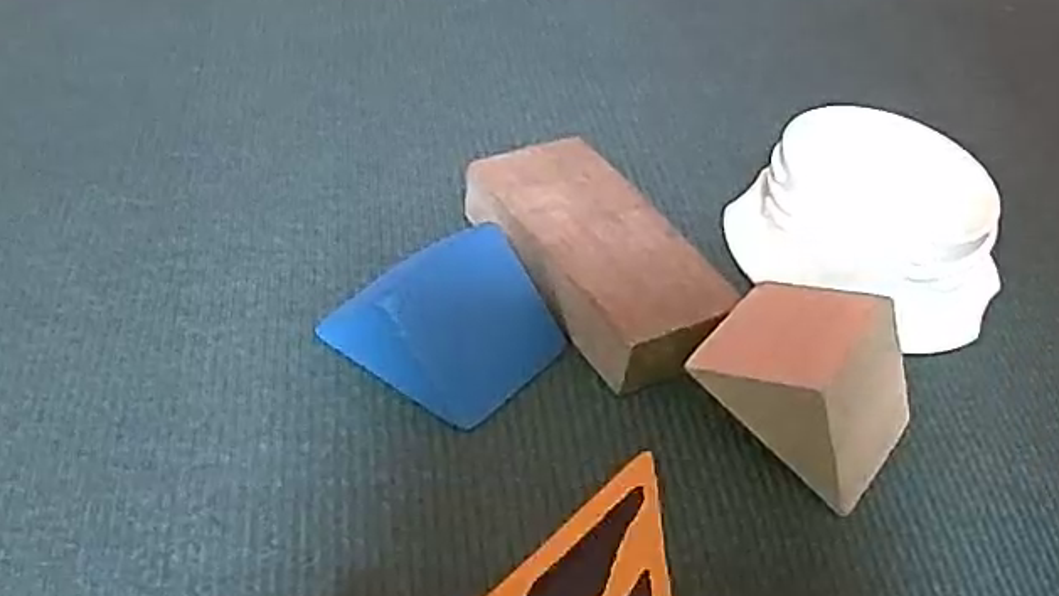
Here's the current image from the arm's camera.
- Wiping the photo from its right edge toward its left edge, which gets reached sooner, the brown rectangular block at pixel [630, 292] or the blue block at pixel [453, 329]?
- the brown rectangular block
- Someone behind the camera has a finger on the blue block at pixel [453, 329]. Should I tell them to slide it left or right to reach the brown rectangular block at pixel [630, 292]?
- right
